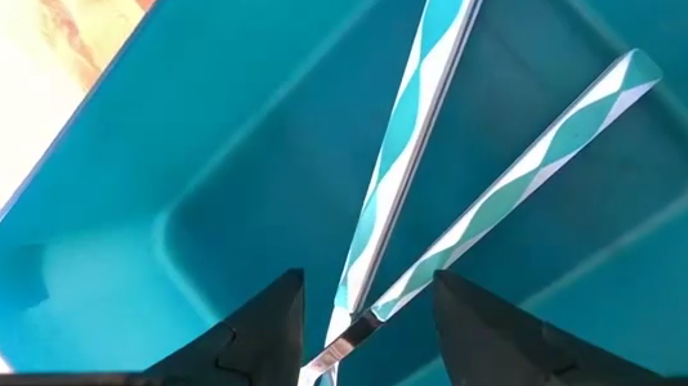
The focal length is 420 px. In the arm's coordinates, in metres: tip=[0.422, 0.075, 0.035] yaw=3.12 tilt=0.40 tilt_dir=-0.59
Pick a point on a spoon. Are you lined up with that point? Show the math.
Spoon: at (630, 76)
Spot straight below the gripper: (370, 286)
Error right in the image ≈ 0.062 m
Error up in the image ≈ 0.053 m
Image right, in the arm's axes = (cos(yaw), sin(yaw)) = (cos(3.12), sin(3.12)) = (-1.000, 0.022)
Image up, in the arm's axes = (-sin(yaw), cos(yaw)) = (-0.022, -1.000)
Move = error right × image right + error up × image up = 0.062 × (-1.000, 0.022) + 0.053 × (-0.022, -1.000) = (-0.063, -0.052) m
New position = tip + move = (0.422, 0.075) + (-0.063, -0.052) = (0.359, 0.023) m
Length of the move = √((-0.063)² + (-0.052)²) = 0.082 m
Lined up (within 0.02 m)? 0.082 ≥ 0.02, so no
